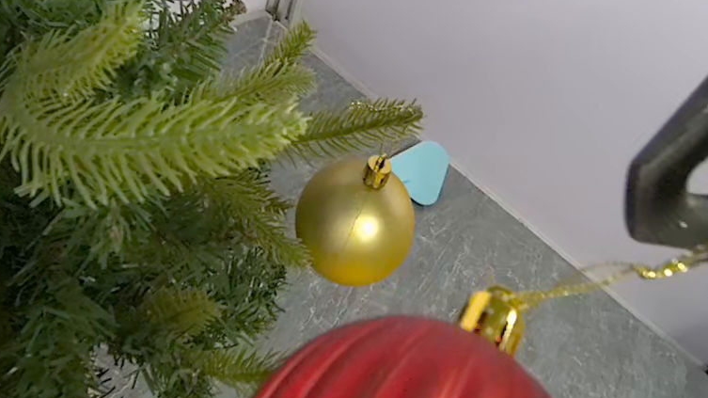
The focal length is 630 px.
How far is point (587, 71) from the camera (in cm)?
70.9
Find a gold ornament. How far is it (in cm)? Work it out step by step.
Pixel: (354, 212)
Edge pixels: (306, 246), (408, 195)
Size in pixels = sqrt((408 - 306)^2 + (246 - 195)^2) = 114 px
Physical size: about 5.3 cm
Depth = focal length * physical size / size in pixels = 630 * 5.3 / 114 = 29.3 cm
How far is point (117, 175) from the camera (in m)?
0.15
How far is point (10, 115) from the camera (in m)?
0.18
